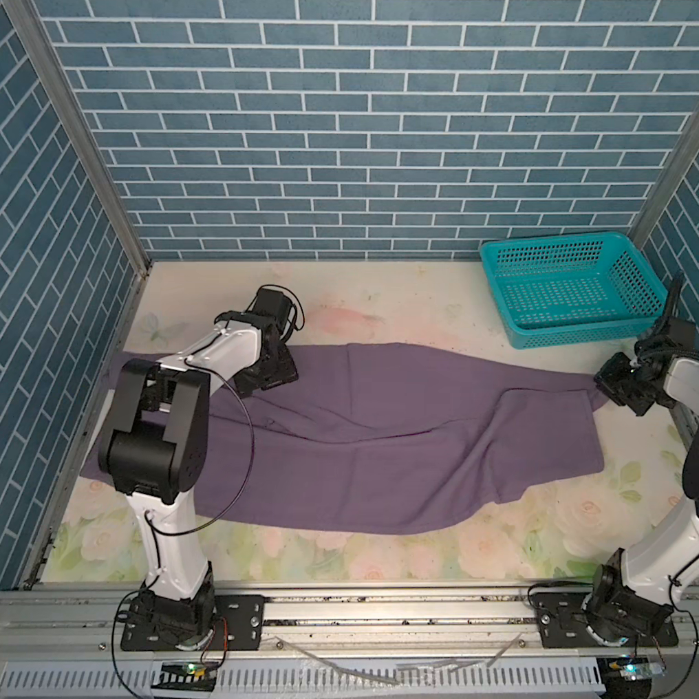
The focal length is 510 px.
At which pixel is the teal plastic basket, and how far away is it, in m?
(545, 289), 1.188 m
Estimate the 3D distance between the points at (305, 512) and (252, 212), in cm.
66.0
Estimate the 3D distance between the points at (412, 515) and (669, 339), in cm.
49.8
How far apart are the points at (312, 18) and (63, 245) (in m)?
0.616
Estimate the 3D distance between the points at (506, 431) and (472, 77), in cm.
64.9
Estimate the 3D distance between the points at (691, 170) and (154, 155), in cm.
109.7
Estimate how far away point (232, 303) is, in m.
1.145
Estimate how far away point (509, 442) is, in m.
0.931
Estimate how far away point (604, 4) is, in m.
0.830
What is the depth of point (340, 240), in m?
1.228
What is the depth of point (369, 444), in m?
0.912
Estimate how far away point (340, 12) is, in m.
0.833
